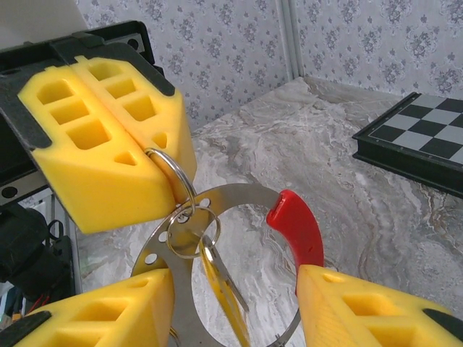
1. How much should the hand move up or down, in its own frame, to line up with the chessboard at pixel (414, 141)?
Down 64 millimetres.
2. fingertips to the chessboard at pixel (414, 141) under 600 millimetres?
Yes.
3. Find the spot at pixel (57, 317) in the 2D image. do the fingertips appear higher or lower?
Higher.
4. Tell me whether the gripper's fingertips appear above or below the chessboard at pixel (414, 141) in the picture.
Below.
